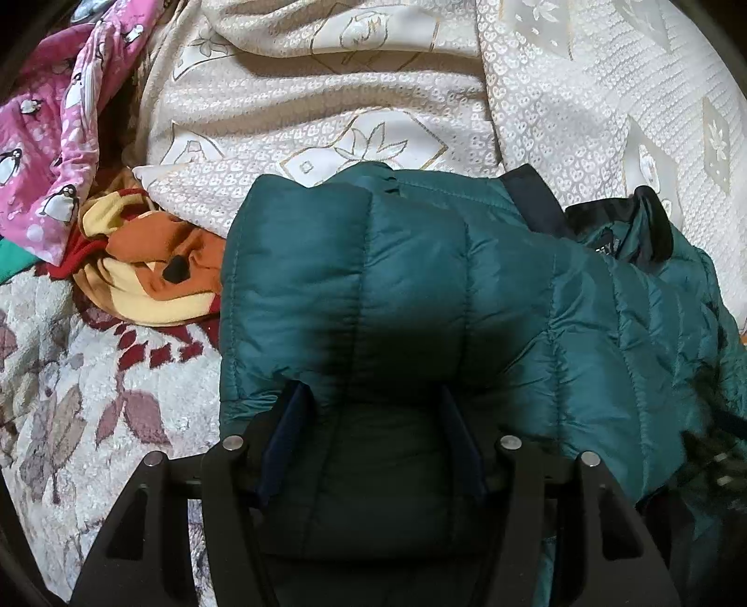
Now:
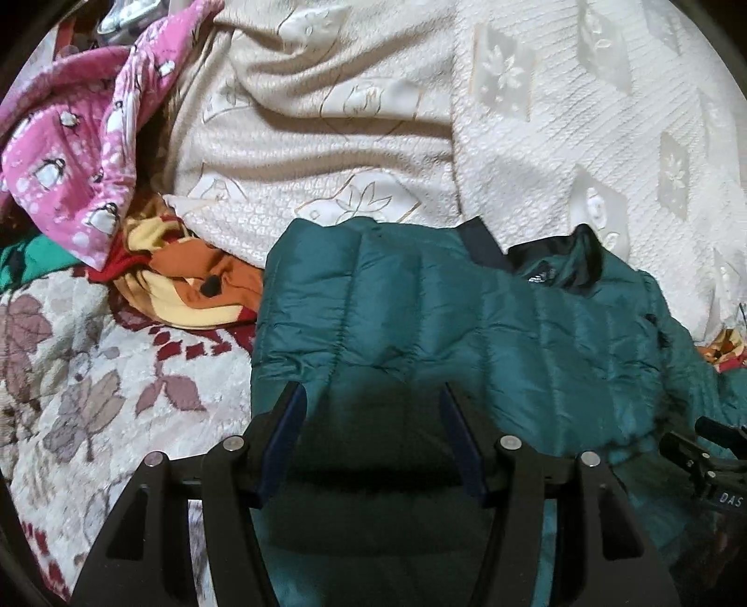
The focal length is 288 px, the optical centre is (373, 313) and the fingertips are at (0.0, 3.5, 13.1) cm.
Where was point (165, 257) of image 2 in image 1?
[122, 239]
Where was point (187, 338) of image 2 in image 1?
[154, 339]
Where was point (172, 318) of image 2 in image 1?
[134, 314]
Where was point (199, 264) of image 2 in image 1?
[160, 244]
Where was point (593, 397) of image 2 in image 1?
[671, 413]
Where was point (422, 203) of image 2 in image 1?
[449, 148]
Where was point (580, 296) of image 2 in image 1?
[652, 275]
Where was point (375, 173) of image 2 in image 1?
[384, 113]
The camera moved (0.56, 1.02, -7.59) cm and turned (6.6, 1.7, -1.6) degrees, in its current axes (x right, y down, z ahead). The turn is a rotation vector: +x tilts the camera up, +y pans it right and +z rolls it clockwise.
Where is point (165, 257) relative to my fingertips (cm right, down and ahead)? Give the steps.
Same point in image 1: (122, 239)
Lens distortion: too large to triangulate
Depth ~ 24.3 cm
Right of the camera ~ -22.1 cm
Down from the camera ~ -5.9 cm
From the fingertips = (right, down, depth) - fingertips = (-22.1, -5.9, 24.3) - (0.0, 3.5, 13.1) = (-22.1, -9.4, 11.2) cm
Between the fingers? no
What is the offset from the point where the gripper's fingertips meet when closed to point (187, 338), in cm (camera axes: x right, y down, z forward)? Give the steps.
Same point in image 1: (154, 339)
Lens distortion: too large to triangulate
Depth ~ 25.2 cm
Right of the camera ~ -19.2 cm
Down from the camera ~ 2.6 cm
From the fingertips = (right, down, depth) - fingertips = (-19.2, 2.6, 25.2) - (0.0, 3.5, 13.1) = (-19.2, -0.9, 12.1) cm
Between the fingers? no
